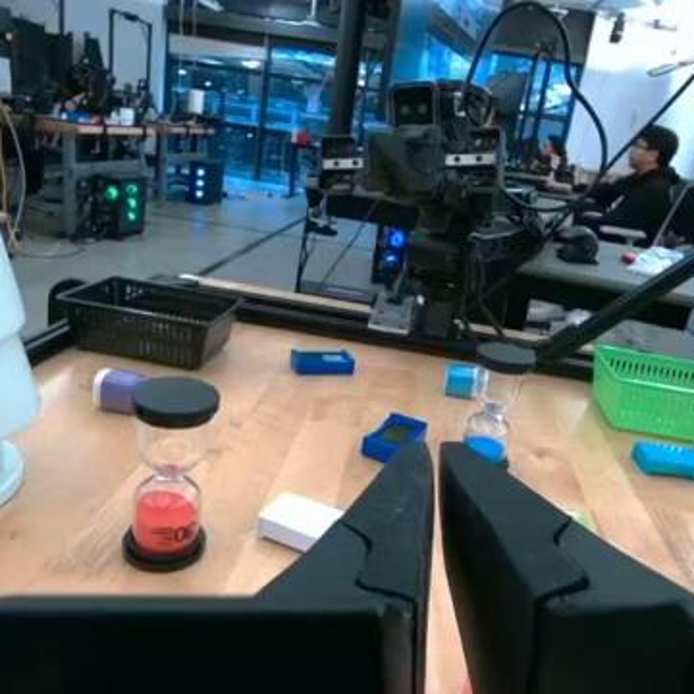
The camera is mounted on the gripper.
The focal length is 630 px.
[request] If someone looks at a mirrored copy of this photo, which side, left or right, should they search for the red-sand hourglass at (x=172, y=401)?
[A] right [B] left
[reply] [A]
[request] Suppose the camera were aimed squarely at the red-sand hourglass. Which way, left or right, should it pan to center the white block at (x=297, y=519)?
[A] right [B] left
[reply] [A]
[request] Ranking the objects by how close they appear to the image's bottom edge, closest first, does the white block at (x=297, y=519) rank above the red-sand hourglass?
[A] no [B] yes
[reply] [B]
